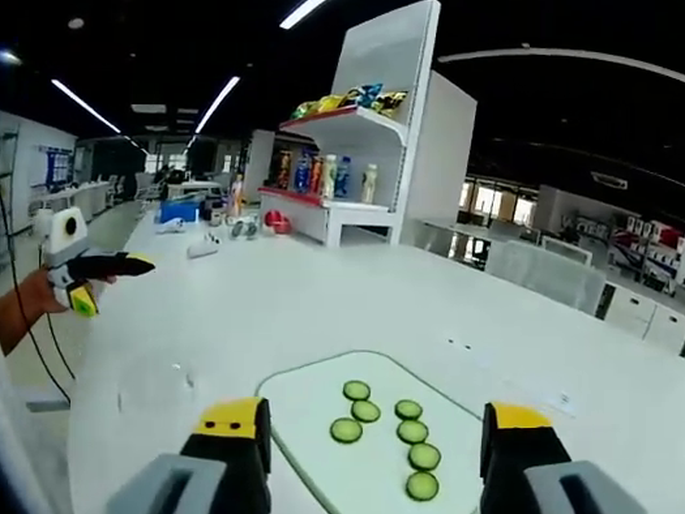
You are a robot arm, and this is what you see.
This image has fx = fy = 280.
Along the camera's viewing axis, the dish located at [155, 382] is 254 mm out.
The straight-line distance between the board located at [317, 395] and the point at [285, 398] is 38 mm.
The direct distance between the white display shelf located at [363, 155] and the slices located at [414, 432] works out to 1224 mm.
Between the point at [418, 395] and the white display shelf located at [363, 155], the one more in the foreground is the point at [418, 395].
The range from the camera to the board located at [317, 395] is 286 mm.
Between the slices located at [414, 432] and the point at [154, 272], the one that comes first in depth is the slices located at [414, 432].
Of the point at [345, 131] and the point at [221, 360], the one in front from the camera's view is the point at [221, 360].
